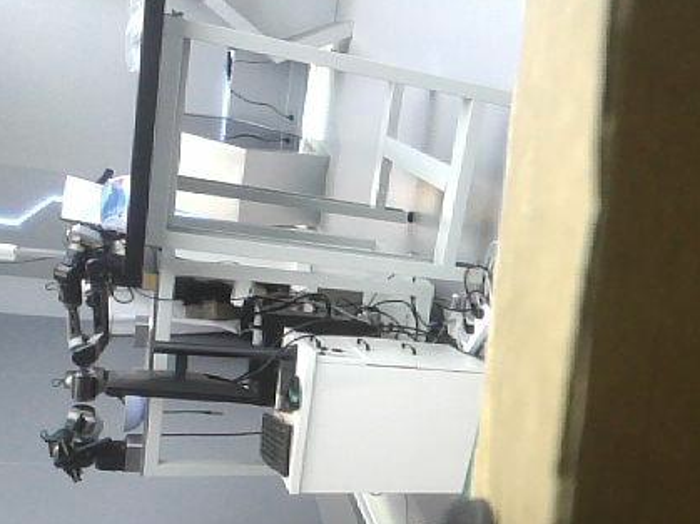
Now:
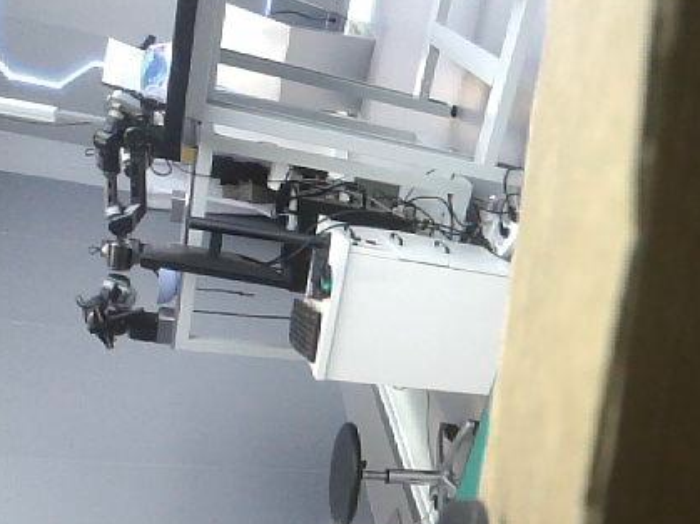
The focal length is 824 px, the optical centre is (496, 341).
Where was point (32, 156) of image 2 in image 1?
out of view
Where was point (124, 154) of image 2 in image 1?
[85, 285]
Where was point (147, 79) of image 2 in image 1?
[107, 211]
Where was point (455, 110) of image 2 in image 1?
[411, 216]
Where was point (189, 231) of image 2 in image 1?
[154, 355]
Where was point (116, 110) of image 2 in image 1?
[76, 244]
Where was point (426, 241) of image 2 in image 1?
[393, 344]
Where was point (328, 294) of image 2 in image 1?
[297, 406]
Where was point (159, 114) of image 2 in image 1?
[119, 243]
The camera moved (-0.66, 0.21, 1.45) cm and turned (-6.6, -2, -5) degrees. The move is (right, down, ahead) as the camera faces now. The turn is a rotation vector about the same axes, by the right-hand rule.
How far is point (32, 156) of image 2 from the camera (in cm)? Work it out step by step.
Same point in image 1: out of view, so can't triangulate
Depth by eye ≈ 455.5 cm
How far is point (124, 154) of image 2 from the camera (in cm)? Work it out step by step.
Same point in image 1: (85, 285)
Lens distortion: small
Corrected for the turn = (85, 285) rotated by (6.6, 2, 5) degrees = (124, 156)
Shift in y = 156 - 154 = 2 px, too small to triangulate
Depth by eye ≈ 268.1 cm
